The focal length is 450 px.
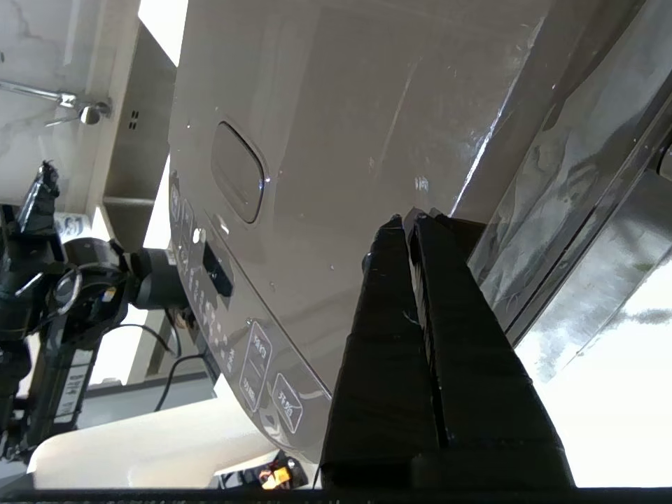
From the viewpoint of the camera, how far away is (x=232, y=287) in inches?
9.40

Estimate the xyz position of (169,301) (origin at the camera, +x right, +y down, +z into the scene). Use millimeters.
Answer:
(-214, 64, 603)

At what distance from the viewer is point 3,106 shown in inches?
44.57

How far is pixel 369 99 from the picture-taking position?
0.155 m

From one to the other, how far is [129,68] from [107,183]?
0.305m

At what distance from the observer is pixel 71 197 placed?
1302 millimetres

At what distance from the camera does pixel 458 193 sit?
0.412ft

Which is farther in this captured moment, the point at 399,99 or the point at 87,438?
the point at 87,438

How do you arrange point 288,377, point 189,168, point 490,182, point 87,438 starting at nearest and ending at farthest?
point 490,182
point 288,377
point 189,168
point 87,438

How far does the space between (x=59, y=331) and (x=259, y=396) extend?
441 millimetres

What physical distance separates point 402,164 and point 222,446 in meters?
0.363

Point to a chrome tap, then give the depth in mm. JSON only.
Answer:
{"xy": [8, 83], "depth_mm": 1112}

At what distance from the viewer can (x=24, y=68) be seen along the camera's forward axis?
110.9cm

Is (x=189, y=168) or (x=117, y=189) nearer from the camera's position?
(x=189, y=168)

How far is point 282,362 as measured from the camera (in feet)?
0.662

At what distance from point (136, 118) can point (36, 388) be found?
2.736 feet

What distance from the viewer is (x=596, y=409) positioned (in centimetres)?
25.3

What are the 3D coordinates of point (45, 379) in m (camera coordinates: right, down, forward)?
(-0.353, 0.156, 0.582)
